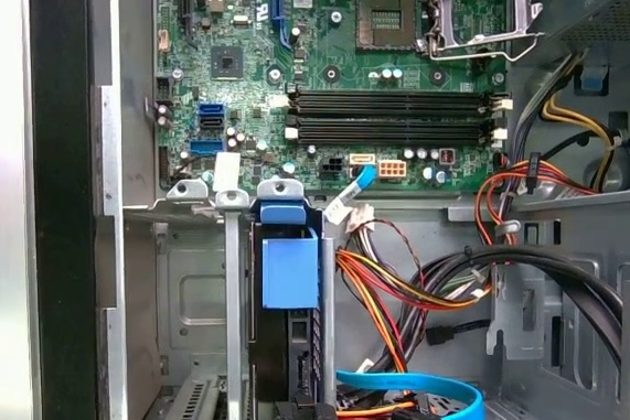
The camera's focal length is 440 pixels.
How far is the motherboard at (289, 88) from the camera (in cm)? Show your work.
Actual size ≈ 24.3 cm
Edges: (157, 88), (505, 88)
Size in the image = 505 − 157 = 348 px
Depth = focal length × actual size / size in the image = 440 × 24.3 / 348 = 30.7 cm
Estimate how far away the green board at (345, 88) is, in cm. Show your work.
Actual size ≈ 23.5 cm
Edges: (169, 88), (504, 88)
Size in the image = 504 − 169 = 335 px
Depth = focal length × actual size / size in the image = 440 × 23.5 / 335 = 30.9 cm
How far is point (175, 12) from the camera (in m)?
0.294
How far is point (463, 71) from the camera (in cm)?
30.6
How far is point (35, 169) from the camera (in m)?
0.143
